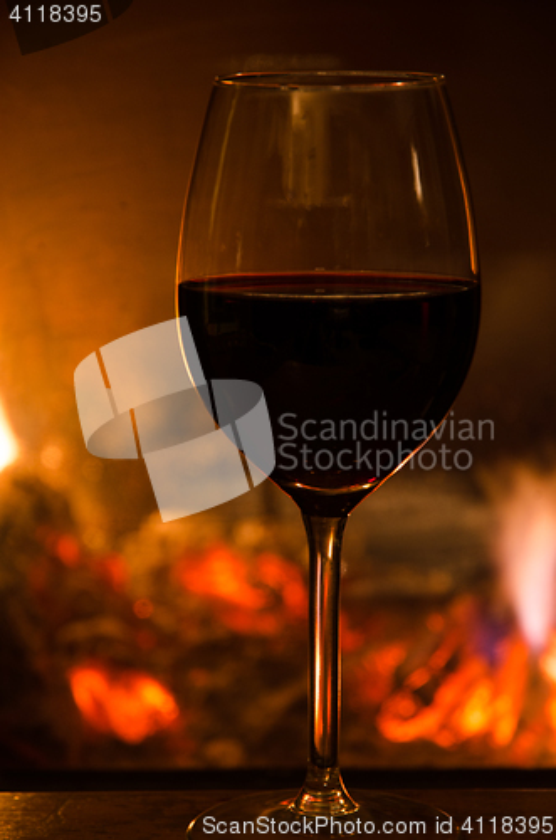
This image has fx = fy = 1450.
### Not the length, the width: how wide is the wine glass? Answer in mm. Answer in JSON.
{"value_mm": 80}

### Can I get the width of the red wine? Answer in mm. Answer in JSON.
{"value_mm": 78}

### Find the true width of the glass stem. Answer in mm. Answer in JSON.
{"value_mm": 8}

